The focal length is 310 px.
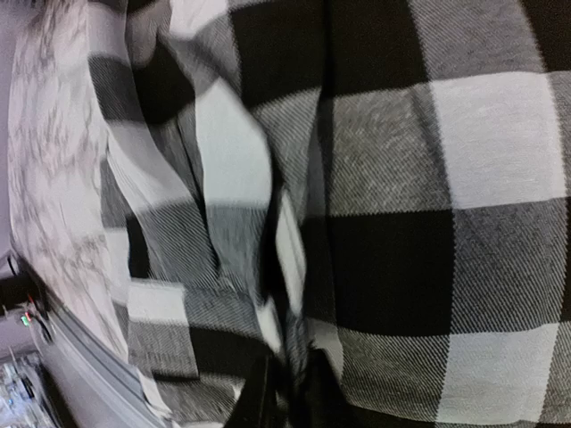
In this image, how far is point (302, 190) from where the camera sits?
0.10 meters

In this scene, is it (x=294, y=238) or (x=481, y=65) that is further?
(x=294, y=238)

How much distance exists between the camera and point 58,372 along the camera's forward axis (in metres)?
0.47

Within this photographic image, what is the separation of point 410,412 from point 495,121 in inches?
4.03

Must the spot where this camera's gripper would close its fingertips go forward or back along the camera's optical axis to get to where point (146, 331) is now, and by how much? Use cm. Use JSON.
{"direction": "forward", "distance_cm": 3.5}

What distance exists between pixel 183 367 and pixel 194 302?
3.4cm

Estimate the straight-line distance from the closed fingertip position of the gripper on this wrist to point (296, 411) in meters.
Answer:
0.02

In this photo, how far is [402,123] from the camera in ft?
0.27

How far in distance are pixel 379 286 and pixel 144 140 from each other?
0.372 feet

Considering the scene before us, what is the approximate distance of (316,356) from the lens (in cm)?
8.5

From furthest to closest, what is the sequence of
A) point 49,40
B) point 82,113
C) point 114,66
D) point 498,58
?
point 49,40 → point 82,113 → point 114,66 → point 498,58

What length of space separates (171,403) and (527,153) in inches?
7.28

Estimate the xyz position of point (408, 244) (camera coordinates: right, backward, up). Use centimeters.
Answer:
(3.9, -8.7, -1.0)

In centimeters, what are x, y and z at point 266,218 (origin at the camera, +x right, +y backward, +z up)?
(-0.4, -10.2, -0.2)

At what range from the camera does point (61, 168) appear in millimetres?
252

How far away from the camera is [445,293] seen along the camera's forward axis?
8.2 cm

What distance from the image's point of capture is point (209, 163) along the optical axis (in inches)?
4.24

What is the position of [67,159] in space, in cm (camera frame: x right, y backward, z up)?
(-19.8, -24.0, 4.9)

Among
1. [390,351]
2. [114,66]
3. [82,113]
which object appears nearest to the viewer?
[390,351]

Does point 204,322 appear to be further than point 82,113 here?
No

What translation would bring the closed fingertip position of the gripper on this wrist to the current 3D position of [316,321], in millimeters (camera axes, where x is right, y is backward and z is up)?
(13, -15, 11)

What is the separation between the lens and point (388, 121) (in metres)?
0.09

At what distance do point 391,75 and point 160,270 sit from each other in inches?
4.51

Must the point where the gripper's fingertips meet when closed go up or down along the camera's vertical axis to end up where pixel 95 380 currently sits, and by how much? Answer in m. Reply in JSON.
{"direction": "down", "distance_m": 0.165}

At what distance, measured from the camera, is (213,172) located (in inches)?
4.23

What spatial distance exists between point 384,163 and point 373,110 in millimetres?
17

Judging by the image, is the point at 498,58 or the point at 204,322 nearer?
the point at 498,58
